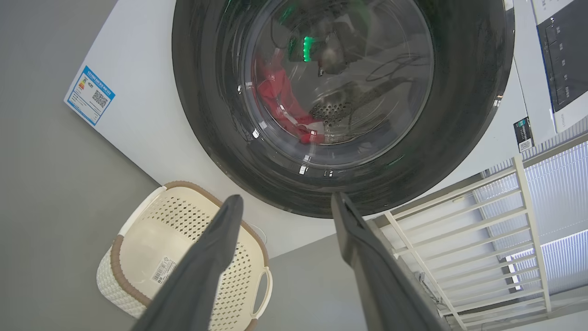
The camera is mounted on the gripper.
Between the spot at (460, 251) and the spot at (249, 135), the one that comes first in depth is the spot at (249, 135).
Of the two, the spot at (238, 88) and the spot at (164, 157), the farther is the spot at (164, 157).
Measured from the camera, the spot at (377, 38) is 0.315 metres away.
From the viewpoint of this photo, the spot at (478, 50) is 0.261 metres away.
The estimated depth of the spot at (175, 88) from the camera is 0.358 metres.
